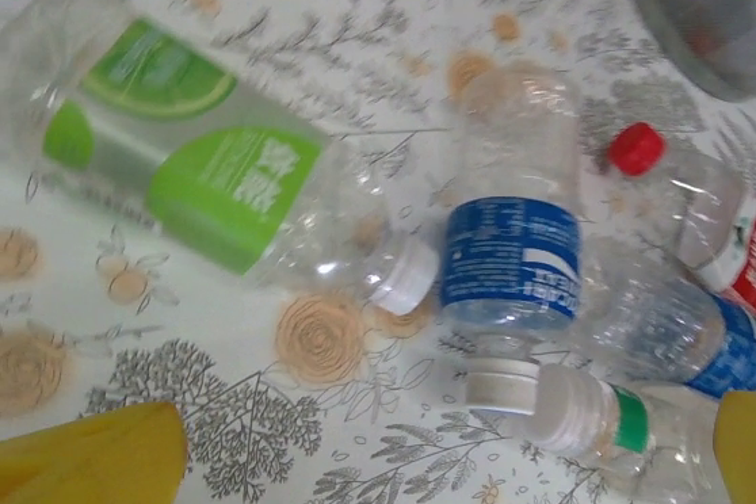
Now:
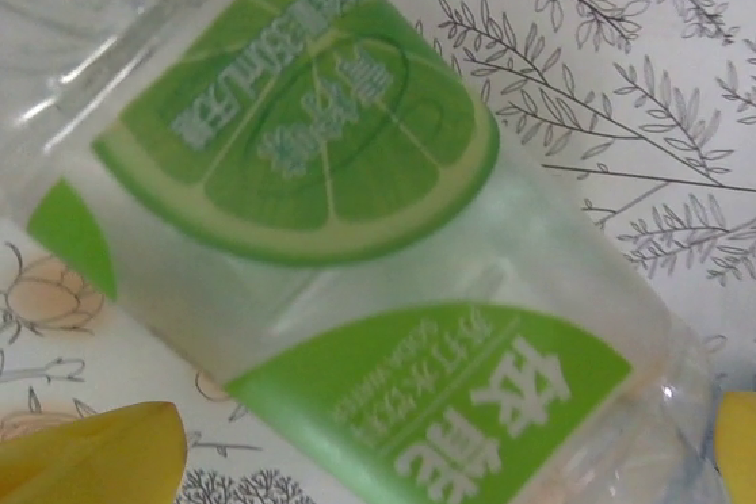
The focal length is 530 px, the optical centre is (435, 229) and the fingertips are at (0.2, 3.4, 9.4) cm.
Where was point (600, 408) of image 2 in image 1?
[316, 162]
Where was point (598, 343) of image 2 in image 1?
[304, 139]
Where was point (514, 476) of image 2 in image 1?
[289, 193]
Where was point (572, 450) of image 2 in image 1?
[311, 179]
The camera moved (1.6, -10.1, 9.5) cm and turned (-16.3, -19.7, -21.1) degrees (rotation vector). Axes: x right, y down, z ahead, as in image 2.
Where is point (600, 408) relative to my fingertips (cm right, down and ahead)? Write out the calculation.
Match in image 1: (316, 162)
Lens distortion: small
Without the rotation = (316, 162) rotated by (16.3, 19.7, 21.1) degrees = (560, -6)
Shift in y = -6 − 408 = -414 px
Pixels from centre = -6 − 229 = -235 px
Depth = (focal length × move down − pixels from centre × move ahead) / shift = (530 × (-10.1) − (-235) × 9.5) / (-414) = (-5353 − (-2232.5)) / (-414) = -3120.5 / (-414) = 7.5 cm
Right of the camera = (x − centre x) × depth / focal length = (600 − 435) × 7.5 / 530 = 2.3 cm
Down from the camera = (y − centre y) × depth / focal length = (408 − 229) × 7.5 / 530 = 2.5 cm
From the fingertips = (right, down, depth) − fingertips = (2.3, 2.5, 7.5) − (0.2, 3.4, 9.4) = (2.1, -0.9, -1.9) cm
Between the fingers? maybe
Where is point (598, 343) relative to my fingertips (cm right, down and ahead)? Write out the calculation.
Match in image 1: (304, 139)
Lens distortion: small
Without the rotation = (304, 139) rotated by (16.3, 19.7, 21.1) degrees = (557, -36)
Shift in y = -36 − 343 = -379 px
Pixels from centre = -36 − 229 = -265 px
Depth = (focal length × move down − pixels from centre × move ahead) / shift = (530 × (-10.1) − (-265) × 9.5) / (-379) = (-5353 − (-2517.5)) / (-379) = -2835.5 / (-379) = 7.5 cm
Right of the camera = (x − centre x) × depth / focal length = (598 − 435) × 7.5 / 530 = 2.3 cm
Down from the camera = (y − centre y) × depth / focal length = (343 − 229) × 7.5 / 530 = 1.6 cm
From the fingertips = (right, down, depth) − fingertips = (2.3, 1.6, 7.5) − (0.2, 3.4, 9.4) = (2.1, -1.8, -1.9) cm
Between the fingers? no
